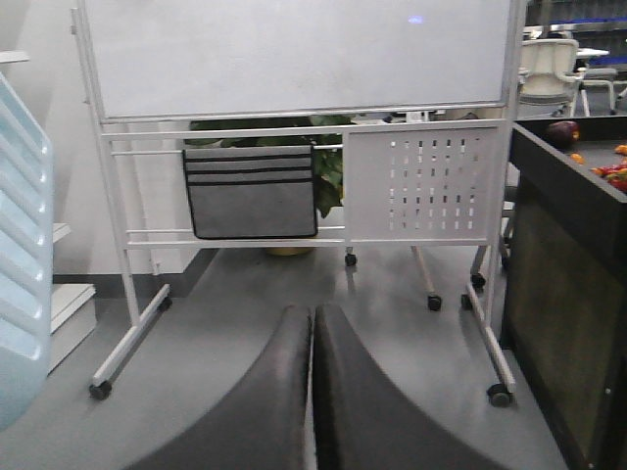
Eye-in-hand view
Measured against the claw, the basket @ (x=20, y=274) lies left.
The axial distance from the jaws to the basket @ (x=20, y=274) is 109 mm.
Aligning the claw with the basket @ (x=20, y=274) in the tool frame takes 138 mm to the left and 37 mm down.
